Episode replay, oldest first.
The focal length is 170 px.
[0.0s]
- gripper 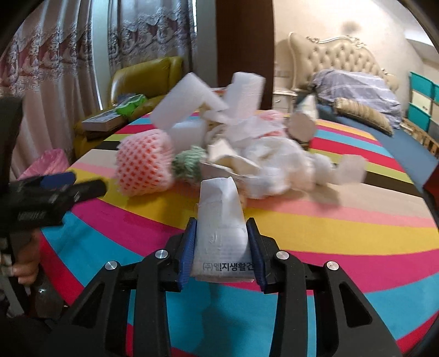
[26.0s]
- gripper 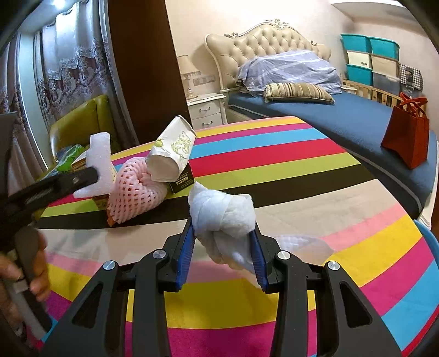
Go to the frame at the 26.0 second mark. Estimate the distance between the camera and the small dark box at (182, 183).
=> 24.8 centimetres.
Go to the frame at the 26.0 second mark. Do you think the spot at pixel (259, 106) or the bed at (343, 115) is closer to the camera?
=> The bed at (343, 115).
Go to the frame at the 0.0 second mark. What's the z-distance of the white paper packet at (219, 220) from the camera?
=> 10.6 centimetres.
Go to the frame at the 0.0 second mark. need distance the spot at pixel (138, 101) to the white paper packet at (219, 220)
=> 146.3 centimetres.
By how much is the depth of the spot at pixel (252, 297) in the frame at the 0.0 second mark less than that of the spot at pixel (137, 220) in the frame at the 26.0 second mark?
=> 10.3 centimetres.
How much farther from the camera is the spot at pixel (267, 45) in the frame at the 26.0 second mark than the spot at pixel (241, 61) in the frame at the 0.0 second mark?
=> 87.8 centimetres.
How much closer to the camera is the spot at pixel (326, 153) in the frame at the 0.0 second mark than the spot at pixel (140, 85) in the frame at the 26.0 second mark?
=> 31.9 centimetres.
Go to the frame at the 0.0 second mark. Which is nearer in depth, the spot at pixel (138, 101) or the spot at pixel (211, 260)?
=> The spot at pixel (211, 260).
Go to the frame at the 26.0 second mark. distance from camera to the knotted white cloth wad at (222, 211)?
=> 10.0 centimetres.
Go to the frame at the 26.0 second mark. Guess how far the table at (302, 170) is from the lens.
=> 23.8 centimetres.
